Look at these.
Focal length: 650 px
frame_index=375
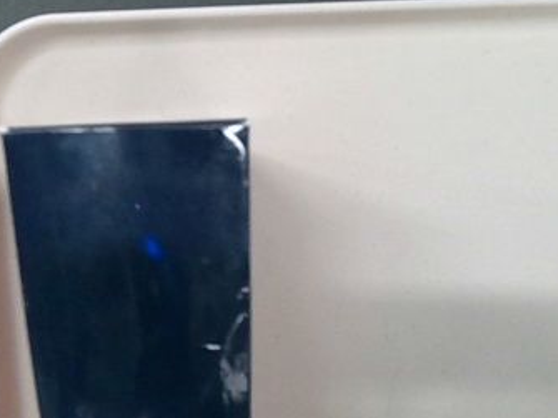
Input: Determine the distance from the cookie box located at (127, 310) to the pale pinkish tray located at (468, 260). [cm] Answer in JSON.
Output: {"value_cm": 15.0}
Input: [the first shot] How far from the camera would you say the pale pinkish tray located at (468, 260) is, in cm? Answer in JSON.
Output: {"value_cm": 22.7}
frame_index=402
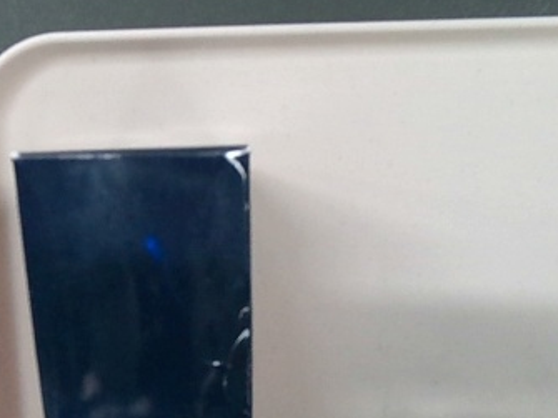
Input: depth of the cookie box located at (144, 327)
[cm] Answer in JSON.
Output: {"value_cm": 14.2}
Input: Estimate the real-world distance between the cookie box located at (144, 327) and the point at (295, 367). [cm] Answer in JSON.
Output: {"value_cm": 10.3}
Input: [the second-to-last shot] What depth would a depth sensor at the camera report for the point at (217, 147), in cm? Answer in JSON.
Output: {"value_cm": 10.3}
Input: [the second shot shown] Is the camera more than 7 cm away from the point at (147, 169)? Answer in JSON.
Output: {"value": true}
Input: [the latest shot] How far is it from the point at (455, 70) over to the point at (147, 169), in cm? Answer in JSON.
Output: {"value_cm": 13.6}
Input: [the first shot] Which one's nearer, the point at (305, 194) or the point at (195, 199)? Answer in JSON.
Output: {"value": "point at (195, 199)"}
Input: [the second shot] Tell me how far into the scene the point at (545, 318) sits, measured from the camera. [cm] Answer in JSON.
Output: {"value_cm": 24.2}
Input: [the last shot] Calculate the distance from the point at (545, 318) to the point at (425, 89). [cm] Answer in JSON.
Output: {"value_cm": 9.3}
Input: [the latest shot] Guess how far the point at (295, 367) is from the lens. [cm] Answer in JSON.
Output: {"value_cm": 23.4}
